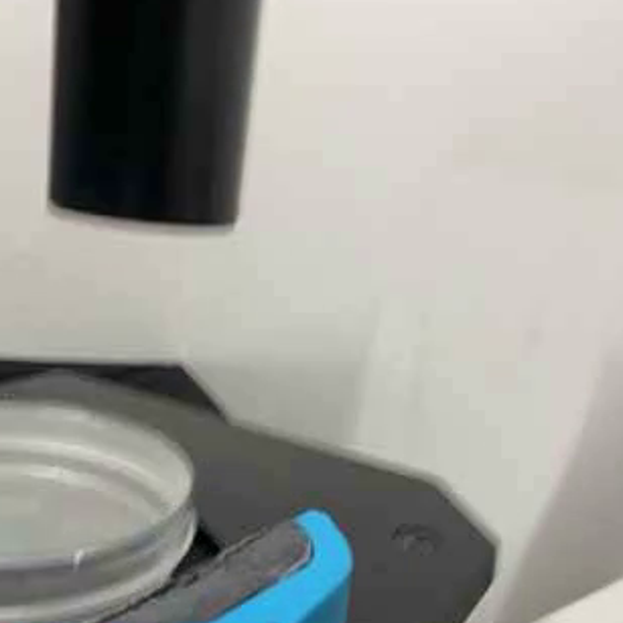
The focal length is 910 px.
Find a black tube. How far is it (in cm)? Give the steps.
Pixel: (155, 25)
Endpoints: (55, 72), (249, 83)
Span in pixels = √((249 − 55)² + (83 − 72)²) = 194 px
Physical span ≈ 4.4 cm
Depth = focal length × physical span / span in pixels = 910 × 4.4 / 194 = 20.6 cm
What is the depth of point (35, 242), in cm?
112.1
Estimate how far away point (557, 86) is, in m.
0.455
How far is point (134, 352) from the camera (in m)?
1.203
